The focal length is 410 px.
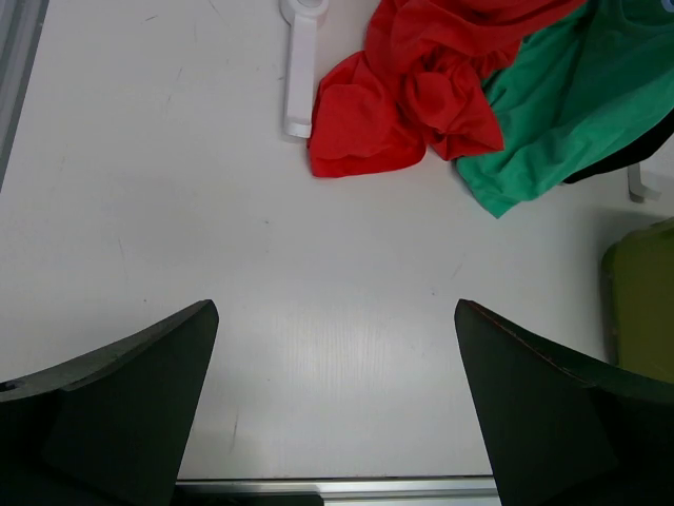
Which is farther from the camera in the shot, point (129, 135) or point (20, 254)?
point (129, 135)

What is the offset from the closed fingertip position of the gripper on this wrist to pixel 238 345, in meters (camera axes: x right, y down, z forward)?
(-0.104, 0.072, 0.281)

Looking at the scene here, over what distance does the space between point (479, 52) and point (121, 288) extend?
43.9 centimetres

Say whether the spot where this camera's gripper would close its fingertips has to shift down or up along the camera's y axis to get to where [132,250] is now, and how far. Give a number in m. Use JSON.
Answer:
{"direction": "up", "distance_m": 0.026}

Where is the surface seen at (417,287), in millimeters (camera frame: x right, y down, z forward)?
(93, 33, 491)

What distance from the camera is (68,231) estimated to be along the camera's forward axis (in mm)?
412

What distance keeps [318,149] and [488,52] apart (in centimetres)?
20.5

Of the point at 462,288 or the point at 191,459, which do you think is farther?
the point at 462,288

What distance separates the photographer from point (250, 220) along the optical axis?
1.501 ft

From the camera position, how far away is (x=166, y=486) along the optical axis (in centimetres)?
10.8

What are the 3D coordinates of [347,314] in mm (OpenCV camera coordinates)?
(8, 62, 465)

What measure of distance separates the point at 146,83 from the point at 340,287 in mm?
315

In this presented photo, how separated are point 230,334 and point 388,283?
186mm

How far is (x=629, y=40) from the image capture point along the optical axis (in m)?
0.405

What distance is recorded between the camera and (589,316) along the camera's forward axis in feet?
1.785

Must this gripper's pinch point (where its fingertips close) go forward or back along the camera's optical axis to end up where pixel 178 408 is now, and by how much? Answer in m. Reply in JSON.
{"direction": "back", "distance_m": 0.034}

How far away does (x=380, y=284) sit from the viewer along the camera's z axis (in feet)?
1.577

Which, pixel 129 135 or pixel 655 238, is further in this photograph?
pixel 655 238

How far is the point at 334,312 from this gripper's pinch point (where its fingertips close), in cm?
31.4

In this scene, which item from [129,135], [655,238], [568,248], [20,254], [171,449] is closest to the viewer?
[171,449]

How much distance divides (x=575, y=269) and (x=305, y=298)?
1.214ft

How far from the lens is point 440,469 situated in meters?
0.459

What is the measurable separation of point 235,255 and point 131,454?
0.366 metres

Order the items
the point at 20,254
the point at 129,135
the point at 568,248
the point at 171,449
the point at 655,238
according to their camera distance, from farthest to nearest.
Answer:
1. the point at 568,248
2. the point at 655,238
3. the point at 129,135
4. the point at 20,254
5. the point at 171,449

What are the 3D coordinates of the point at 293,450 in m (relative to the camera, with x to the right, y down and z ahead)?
(-0.048, 0.197, 0.425)

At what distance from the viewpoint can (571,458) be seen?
76 millimetres

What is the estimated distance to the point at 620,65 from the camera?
0.404 metres
